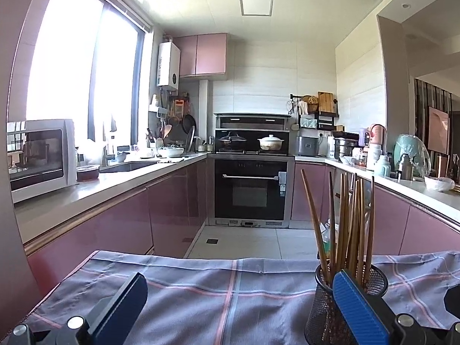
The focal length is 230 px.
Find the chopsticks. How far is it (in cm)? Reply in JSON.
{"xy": [347, 223], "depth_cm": 27.8}
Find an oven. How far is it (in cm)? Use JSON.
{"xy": [253, 189], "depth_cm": 249.1}
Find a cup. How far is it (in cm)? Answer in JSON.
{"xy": [328, 325], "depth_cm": 22.4}
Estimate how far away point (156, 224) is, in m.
1.191
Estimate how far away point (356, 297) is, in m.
0.087
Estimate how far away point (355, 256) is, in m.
0.261
